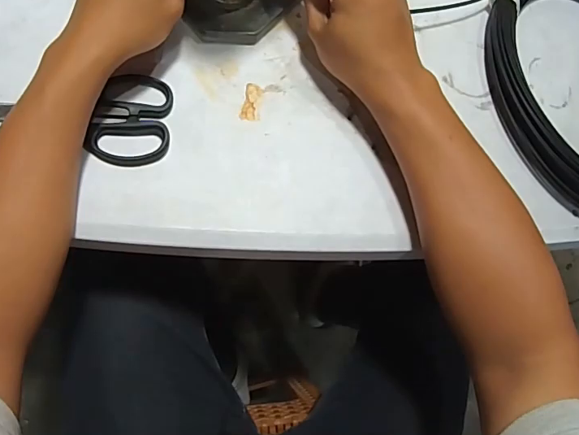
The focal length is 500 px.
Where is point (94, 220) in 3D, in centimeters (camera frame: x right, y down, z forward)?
(-14.5, 0.5, 35.6)

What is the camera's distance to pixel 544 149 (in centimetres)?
41.1

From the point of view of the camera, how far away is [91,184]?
0.36 metres

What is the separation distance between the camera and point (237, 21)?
0.40 meters

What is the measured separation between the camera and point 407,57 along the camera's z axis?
364 millimetres

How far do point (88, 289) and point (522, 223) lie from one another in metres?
0.39

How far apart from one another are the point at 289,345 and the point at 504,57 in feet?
2.62

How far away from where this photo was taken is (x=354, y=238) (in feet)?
1.27

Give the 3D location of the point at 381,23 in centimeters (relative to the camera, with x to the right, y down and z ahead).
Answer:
(7.0, -14.0, 34.5)

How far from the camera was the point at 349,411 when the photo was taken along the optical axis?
52.3 cm

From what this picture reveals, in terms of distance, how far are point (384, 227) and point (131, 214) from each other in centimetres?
19.5

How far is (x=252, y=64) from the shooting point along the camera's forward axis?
408 mm

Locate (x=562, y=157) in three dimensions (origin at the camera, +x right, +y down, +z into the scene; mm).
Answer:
(249, -42, 403)

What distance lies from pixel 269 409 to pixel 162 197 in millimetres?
385

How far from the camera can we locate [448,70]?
44.4 centimetres

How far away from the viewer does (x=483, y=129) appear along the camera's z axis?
0.44 metres
